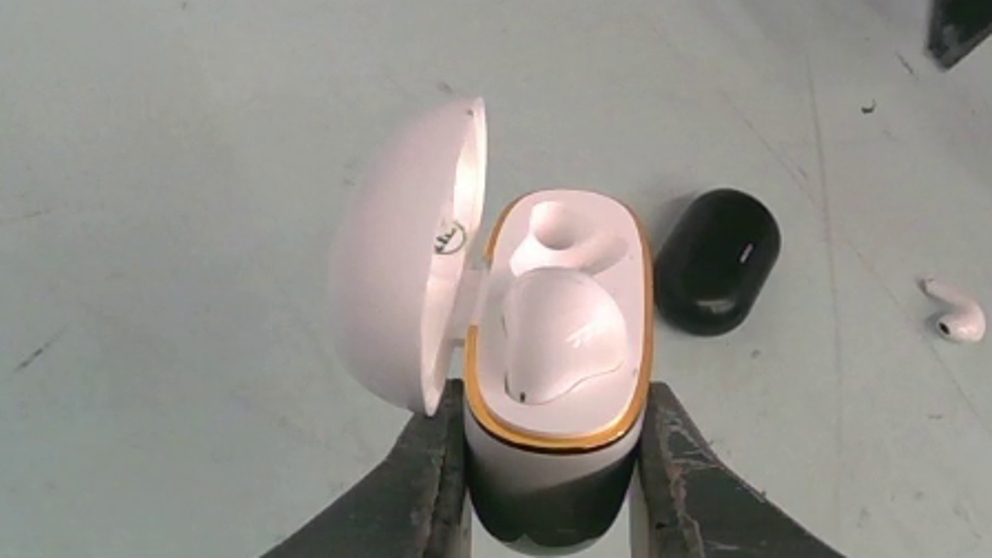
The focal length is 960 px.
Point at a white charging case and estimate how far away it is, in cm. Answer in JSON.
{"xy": [550, 335], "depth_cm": 10.8}
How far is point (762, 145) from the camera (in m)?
0.419
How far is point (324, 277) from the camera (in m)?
0.322
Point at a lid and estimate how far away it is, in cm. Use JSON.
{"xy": [406, 231], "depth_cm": 10.8}
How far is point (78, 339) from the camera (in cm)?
28.7
